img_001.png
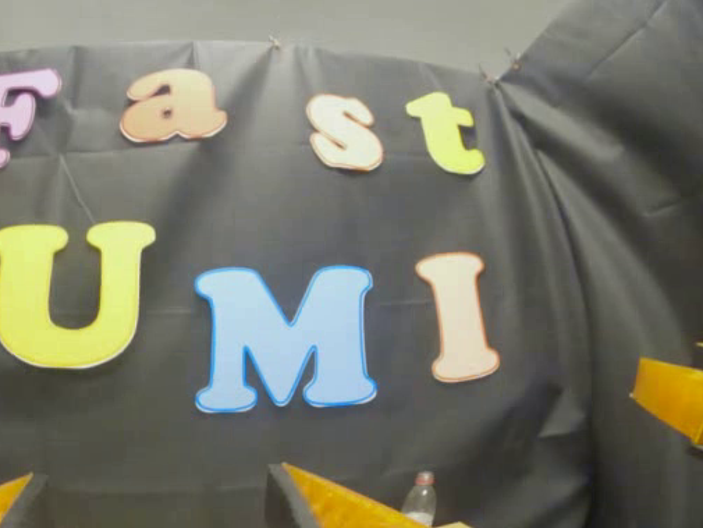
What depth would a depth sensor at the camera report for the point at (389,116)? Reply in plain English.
I'd say 1.189 m.
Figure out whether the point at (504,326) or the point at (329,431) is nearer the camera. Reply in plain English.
The point at (329,431) is in front.
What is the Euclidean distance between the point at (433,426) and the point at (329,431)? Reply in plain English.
approx 0.248 m
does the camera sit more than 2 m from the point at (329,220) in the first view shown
No.
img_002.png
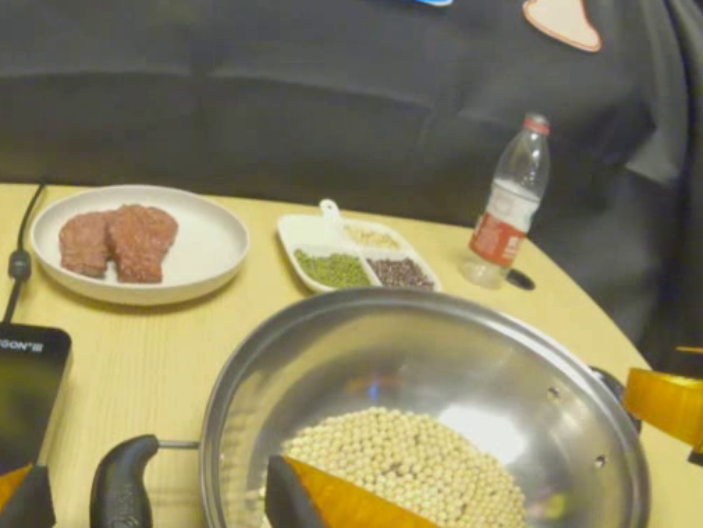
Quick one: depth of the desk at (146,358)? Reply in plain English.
0.293 m from the camera.
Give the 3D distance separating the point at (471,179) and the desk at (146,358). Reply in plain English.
~0.570 m
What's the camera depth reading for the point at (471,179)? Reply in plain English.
It's roughly 0.685 m from the lens.
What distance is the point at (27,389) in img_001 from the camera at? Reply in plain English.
The camera is 0.652 m from the point at (27,389) in img_001.
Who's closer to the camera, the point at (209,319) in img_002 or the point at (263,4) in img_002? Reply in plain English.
Closer: the point at (209,319) in img_002
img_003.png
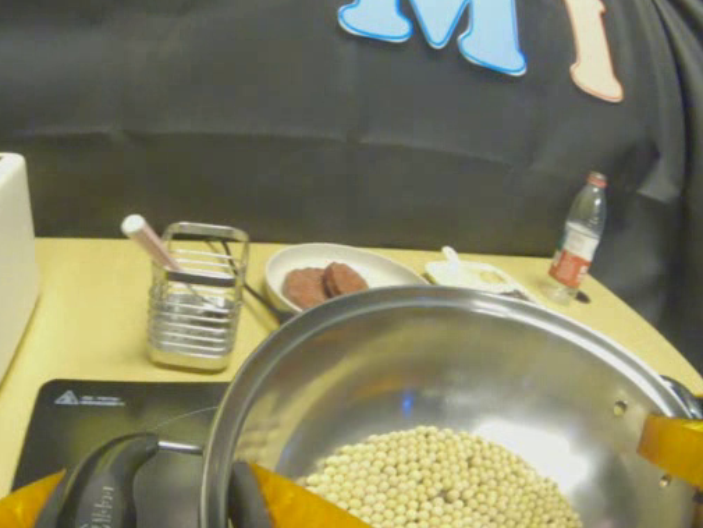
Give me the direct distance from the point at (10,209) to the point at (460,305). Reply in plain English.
About 0.364 m, straight-line.
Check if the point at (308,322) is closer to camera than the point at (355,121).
Yes.
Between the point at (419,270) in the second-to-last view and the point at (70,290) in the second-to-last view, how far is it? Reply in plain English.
0.368 m
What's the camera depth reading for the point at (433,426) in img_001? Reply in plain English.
Maybe 0.932 m.
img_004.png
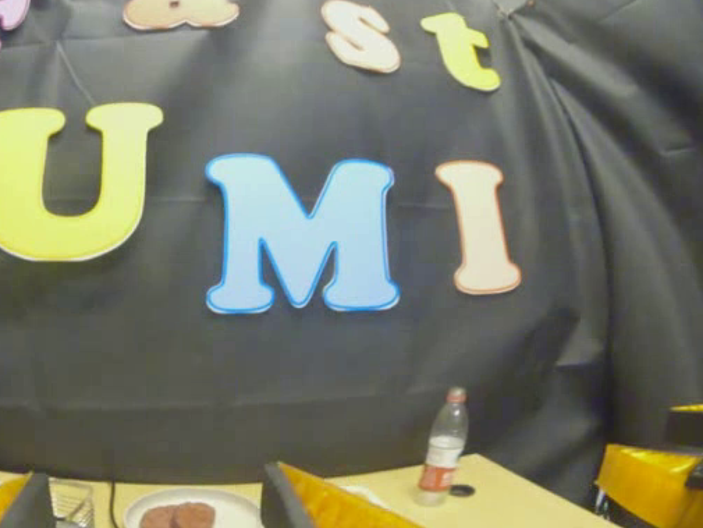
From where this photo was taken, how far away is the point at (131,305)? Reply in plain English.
I'd say 0.681 m.
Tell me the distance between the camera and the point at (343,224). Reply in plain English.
Depth: 0.862 m.
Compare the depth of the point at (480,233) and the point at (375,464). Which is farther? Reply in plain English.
The point at (480,233) is farther.
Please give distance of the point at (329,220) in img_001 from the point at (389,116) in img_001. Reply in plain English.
About 0.428 m apart.
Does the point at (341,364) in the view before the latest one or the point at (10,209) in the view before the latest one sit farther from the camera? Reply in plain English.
The farther one is the point at (10,209) in the view before the latest one.
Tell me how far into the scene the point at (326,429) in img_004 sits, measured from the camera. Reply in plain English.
I'd estimate 0.797 m.
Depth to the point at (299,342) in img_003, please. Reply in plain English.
Depth: 0.207 m.
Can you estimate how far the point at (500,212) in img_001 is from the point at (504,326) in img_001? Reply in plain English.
My estimate is 0.333 m.
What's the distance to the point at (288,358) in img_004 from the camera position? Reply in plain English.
0.781 m or so.
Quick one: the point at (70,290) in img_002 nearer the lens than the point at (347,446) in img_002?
No.
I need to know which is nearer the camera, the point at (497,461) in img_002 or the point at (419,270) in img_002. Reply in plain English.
The point at (497,461) in img_002 is the nearer one.
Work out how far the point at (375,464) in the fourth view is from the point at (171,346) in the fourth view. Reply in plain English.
Estimated: 0.502 m.
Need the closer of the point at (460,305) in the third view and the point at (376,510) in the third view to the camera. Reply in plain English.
That would be the point at (376,510) in the third view.
